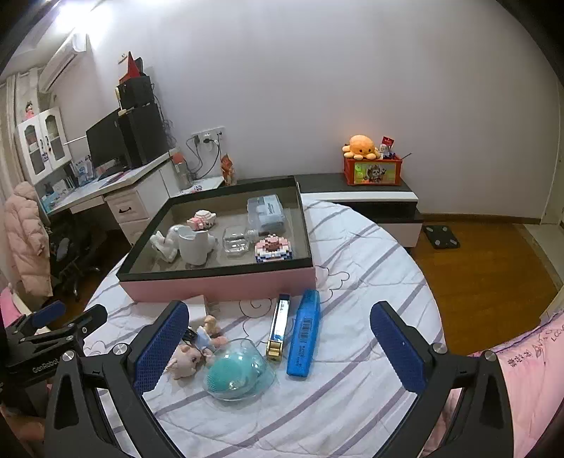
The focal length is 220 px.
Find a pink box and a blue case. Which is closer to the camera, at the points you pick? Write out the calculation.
Pink box: pixel (218, 282), depth ≈ 24.7 cm
Blue case: pixel (304, 333), depth ≈ 20.6 cm
Comparison: 20.6 < 24.7
Closer to the camera: blue case
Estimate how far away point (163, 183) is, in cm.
117.8
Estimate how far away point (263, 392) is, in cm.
17.1
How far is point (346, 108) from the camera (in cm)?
106.5
